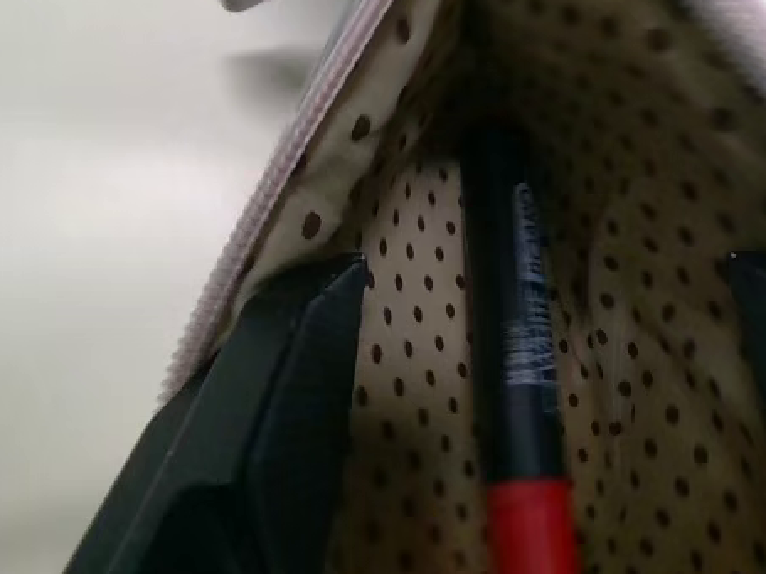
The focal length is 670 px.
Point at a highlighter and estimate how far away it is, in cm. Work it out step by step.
Pixel: (514, 379)
Edge pixels: (474, 380), (554, 371)
Size in pixels = √((554 - 474)² + (380 - 371)²) = 81 px
True size ≈ 1.6 cm
Distance from the camera = focal length · true size / size in pixels = 670 · 1.6 / 81 = 13.2 cm
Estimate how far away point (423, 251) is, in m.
0.136
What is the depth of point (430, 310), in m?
0.134
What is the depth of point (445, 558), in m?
0.121
